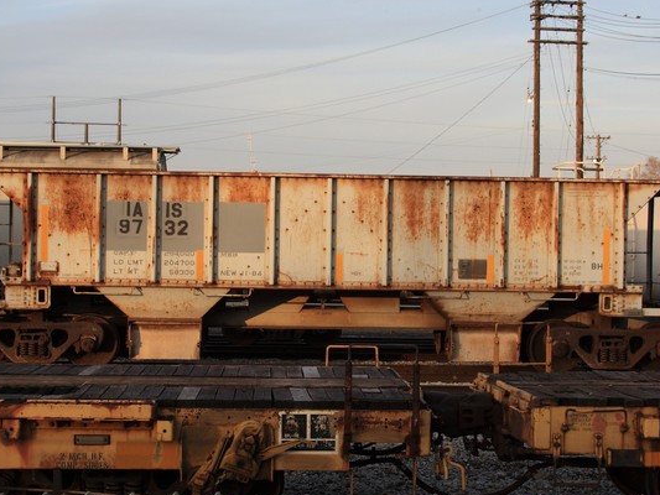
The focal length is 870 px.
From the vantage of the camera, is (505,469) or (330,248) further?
(330,248)

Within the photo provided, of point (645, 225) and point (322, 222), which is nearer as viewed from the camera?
point (322, 222)

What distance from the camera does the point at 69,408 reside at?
6316mm

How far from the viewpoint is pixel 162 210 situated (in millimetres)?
14899

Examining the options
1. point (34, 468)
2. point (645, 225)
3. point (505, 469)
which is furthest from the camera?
point (645, 225)

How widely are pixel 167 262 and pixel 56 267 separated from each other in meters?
1.86

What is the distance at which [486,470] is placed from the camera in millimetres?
8902

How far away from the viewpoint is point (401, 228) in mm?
15042

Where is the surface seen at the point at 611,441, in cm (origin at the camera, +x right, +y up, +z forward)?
(219, -151, 672)

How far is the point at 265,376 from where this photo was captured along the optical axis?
309 inches

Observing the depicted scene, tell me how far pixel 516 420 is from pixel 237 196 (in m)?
8.73

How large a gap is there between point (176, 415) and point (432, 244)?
30.0 ft

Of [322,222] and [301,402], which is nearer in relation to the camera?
[301,402]

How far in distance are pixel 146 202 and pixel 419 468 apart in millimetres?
7932

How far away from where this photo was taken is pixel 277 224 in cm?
1494

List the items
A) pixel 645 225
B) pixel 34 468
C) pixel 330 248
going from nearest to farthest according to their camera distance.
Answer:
pixel 34 468
pixel 330 248
pixel 645 225

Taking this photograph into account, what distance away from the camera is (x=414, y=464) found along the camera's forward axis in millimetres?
6882

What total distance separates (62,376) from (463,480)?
3.54m

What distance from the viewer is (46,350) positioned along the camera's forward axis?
1484 cm

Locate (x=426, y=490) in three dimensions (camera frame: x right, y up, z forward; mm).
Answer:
(879, -2214, 7860)

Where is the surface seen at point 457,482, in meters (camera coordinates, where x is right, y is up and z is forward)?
(1.26, -2.32, 8.54)

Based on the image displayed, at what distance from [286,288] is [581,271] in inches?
203

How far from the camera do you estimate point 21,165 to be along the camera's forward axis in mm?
17875
